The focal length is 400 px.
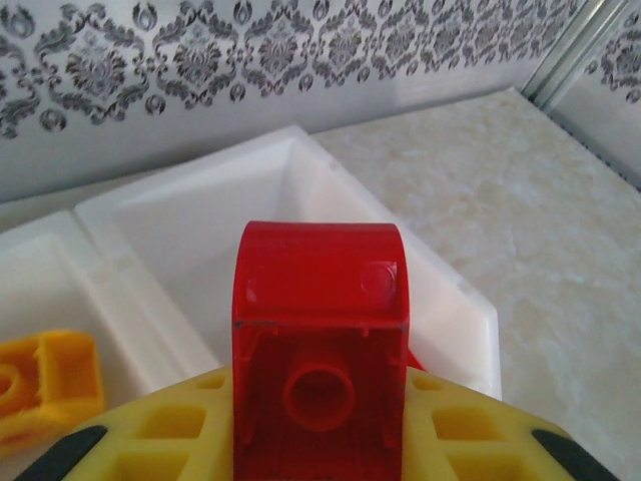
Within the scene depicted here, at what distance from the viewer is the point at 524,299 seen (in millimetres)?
287

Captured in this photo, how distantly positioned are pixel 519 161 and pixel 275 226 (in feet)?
1.27

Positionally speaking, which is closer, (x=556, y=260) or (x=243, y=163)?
(x=243, y=163)

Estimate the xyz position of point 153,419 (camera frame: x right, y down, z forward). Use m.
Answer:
(-0.027, 0.030, 0.066)

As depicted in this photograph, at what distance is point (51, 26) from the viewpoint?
0.20m

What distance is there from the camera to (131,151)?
0.27 metres

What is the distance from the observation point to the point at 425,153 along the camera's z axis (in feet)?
1.19

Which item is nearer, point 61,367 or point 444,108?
point 61,367

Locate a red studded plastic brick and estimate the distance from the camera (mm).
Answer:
(318, 301), 69 mm

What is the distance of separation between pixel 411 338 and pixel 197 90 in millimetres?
210

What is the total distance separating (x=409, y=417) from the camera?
0.222 ft

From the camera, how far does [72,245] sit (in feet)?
0.48

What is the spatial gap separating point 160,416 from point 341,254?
0.04 m

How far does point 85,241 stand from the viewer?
0.15 metres

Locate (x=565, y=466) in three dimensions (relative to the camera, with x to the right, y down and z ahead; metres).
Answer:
(0.035, 0.031, 0.055)

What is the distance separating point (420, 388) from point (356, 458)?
20mm

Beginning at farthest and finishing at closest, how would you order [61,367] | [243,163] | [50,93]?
[50,93] → [243,163] → [61,367]

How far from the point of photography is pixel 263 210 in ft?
0.78
